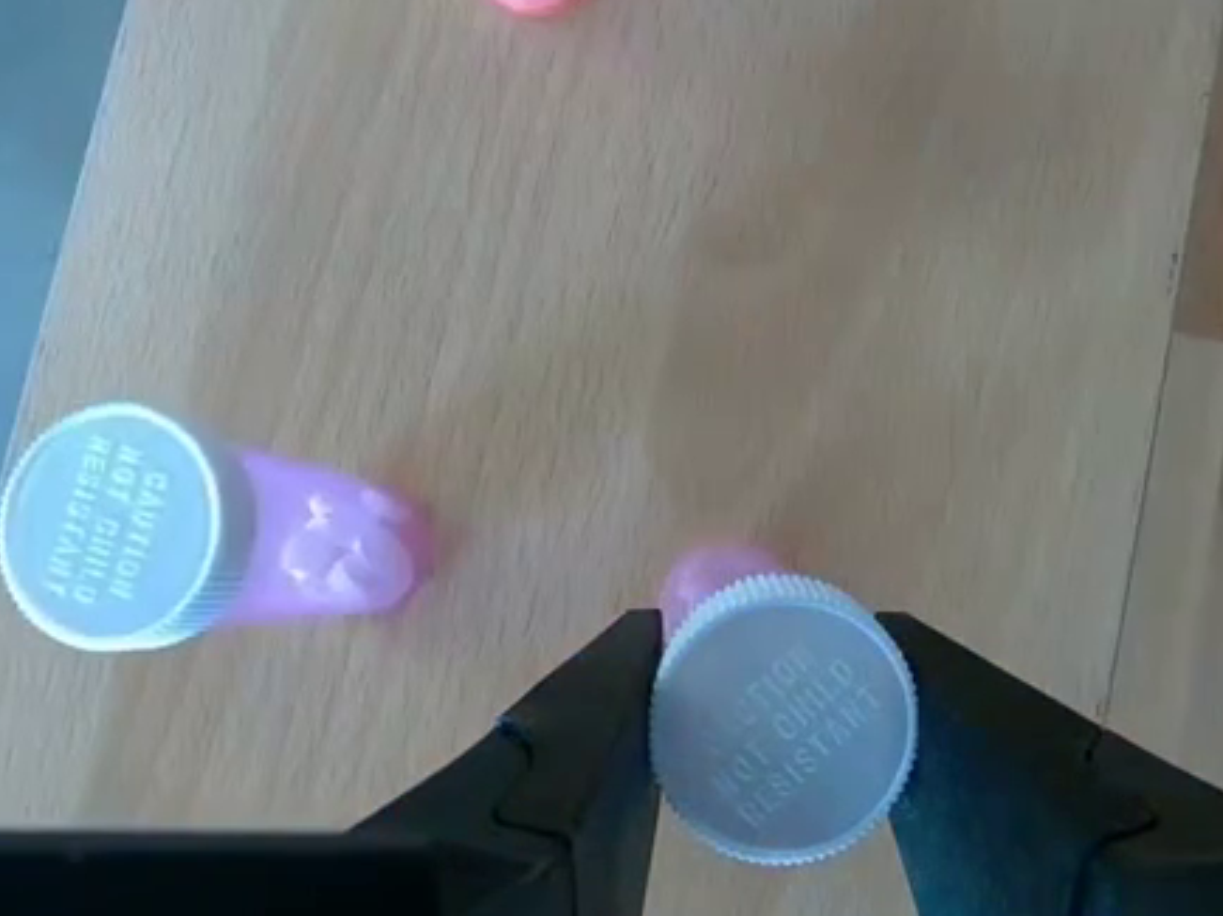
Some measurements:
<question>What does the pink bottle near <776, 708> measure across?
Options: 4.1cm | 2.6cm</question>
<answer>2.6cm</answer>
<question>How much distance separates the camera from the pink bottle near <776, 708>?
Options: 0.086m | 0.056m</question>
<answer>0.086m</answer>
